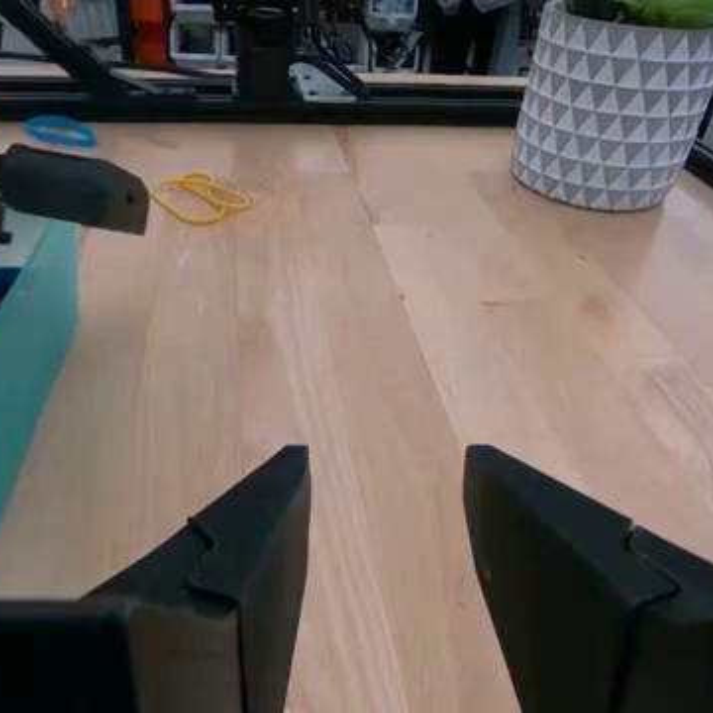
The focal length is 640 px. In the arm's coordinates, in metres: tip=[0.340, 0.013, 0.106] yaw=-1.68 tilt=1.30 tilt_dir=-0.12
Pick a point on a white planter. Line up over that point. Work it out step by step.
White planter: pixel (620, 86)
Going straight down, the gripper lands: below the image
Gap right in the image: about 0.190 m
Gap up in the image: about 0.374 m
Image right, in the arm's axes = (cos(yaw), sin(yaw)) = (cos(-1.68), sin(-1.68)) = (-0.109, -0.994)
Image up, in the arm's axes = (-sin(yaw), cos(yaw)) = (0.994, -0.109)
Move = gap right * image right + gap up * image up = 0.190 * (-0.109, -0.994) + 0.374 * (0.994, -0.109) = (0.351, -0.230) m
New position = tip + move = (0.340, 0.013) + (0.351, -0.230) = (0.691, -0.217) m
Distance to move = sqrt(0.351^2 + (-0.230)^2) = 0.420 m
Lined up to begin with (within 0.02 m)? 0.420 >= 0.02, so no
